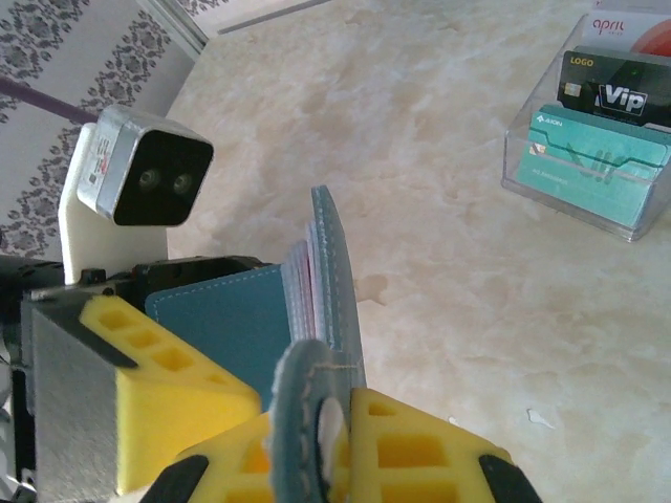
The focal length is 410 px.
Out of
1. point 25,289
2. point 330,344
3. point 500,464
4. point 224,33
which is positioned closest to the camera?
point 500,464

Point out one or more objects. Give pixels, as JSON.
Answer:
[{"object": "clear rack", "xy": [524, 172]}]

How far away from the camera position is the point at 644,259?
10.36 inches

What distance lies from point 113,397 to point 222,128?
0.561 metres

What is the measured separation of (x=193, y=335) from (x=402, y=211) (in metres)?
0.262

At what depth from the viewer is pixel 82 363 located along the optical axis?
0.109 m

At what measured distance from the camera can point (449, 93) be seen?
409 mm

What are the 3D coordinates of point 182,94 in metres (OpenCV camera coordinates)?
(-0.273, -0.288, 0.732)

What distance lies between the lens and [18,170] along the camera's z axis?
617 mm

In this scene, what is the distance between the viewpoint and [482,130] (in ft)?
1.213

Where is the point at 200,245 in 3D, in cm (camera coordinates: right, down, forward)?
(-16.7, -1.3, 51.1)

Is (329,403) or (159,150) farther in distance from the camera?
(159,150)

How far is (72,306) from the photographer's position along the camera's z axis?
4.85 inches

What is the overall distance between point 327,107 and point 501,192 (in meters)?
0.254

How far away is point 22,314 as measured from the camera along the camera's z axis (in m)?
0.128

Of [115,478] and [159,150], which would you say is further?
[159,150]

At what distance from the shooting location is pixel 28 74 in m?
0.617

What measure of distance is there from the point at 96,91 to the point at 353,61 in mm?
468
